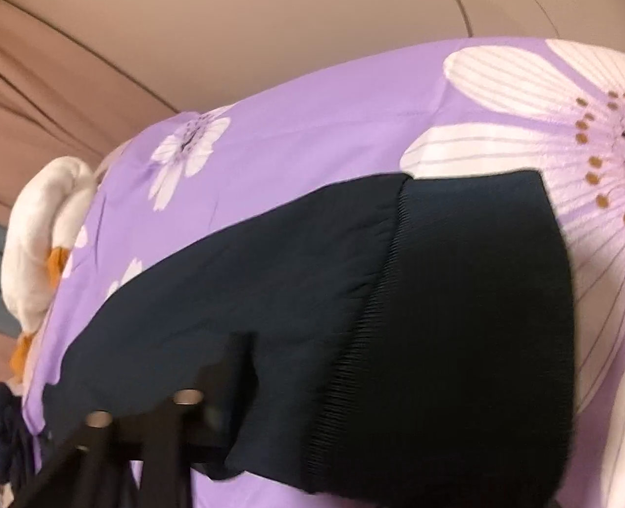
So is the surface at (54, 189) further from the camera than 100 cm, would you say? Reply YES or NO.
NO.
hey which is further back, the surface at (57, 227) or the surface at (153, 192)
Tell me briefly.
The more distant is the surface at (57, 227).
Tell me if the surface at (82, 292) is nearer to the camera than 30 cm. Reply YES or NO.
NO.
